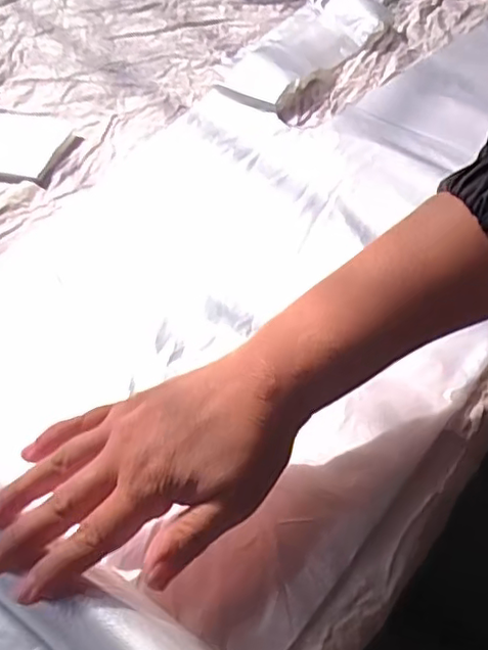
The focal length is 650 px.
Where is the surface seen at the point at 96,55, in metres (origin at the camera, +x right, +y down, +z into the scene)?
(-0.132, -0.244, 0.615)

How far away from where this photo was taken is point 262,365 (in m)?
0.302

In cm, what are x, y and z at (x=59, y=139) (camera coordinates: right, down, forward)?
(-14.6, -14.8, 54.3)

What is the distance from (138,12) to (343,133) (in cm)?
27.7

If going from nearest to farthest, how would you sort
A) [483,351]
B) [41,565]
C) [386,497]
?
[41,565] → [386,497] → [483,351]

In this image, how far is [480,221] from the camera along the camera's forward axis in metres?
0.288

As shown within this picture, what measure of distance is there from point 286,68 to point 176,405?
0.364 m

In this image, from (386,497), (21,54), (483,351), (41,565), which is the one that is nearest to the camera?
(41,565)

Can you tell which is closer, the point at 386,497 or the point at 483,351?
the point at 386,497

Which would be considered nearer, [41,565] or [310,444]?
[41,565]

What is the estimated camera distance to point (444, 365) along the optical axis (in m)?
0.382

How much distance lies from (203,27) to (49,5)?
6.41 inches

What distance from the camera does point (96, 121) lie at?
553mm

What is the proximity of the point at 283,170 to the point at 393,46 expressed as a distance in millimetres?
202

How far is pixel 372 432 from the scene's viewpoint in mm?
359

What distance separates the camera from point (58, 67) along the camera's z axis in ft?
1.974

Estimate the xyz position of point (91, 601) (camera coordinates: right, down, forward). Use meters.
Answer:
(-0.066, 0.121, 0.285)

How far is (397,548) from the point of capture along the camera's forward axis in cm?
32.9

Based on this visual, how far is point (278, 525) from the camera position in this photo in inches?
13.15

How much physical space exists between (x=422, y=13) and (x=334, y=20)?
88 millimetres

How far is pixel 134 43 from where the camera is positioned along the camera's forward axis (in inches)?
24.64

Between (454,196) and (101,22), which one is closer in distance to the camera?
(454,196)
